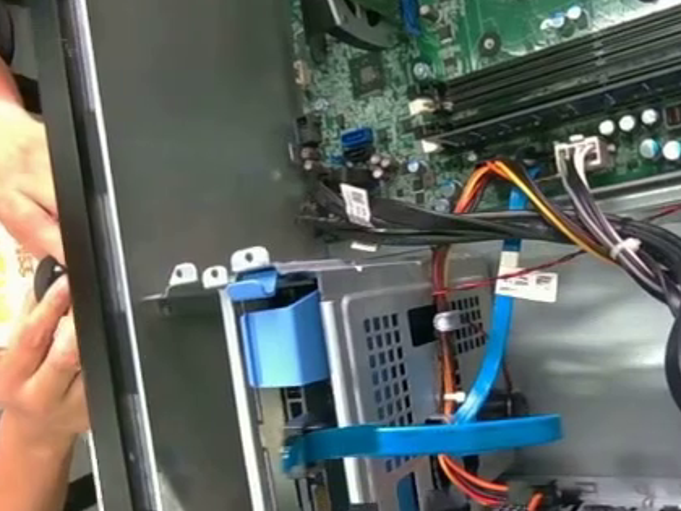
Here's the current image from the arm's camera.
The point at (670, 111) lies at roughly 26.2cm from the camera.
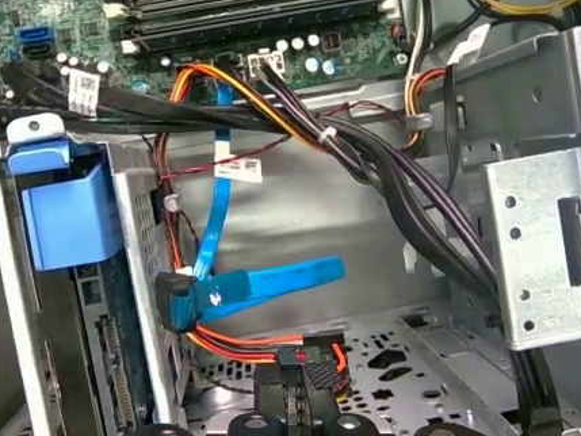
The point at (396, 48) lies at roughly 30.6cm from the camera.
